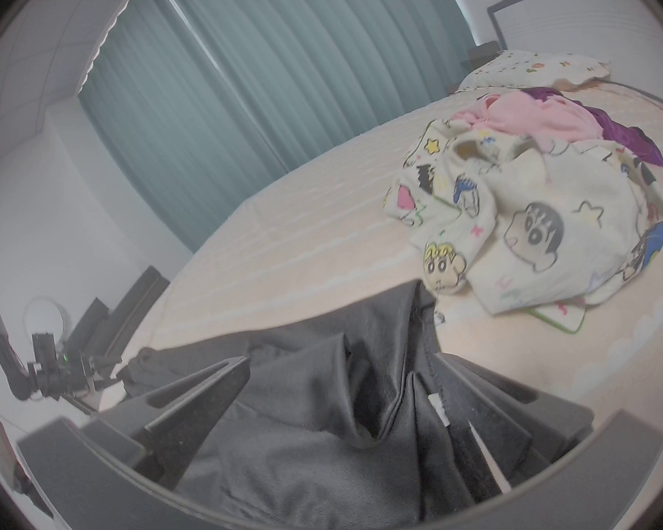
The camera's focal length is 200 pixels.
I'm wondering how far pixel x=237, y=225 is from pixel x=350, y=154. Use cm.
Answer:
Around 53.1 centimeters.
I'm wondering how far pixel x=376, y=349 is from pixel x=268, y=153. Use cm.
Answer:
Around 168.0 centimeters.
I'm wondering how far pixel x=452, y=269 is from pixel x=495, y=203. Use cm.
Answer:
Around 5.9 centimeters.
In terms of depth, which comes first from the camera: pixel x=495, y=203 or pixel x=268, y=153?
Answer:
Pixel x=495, y=203.
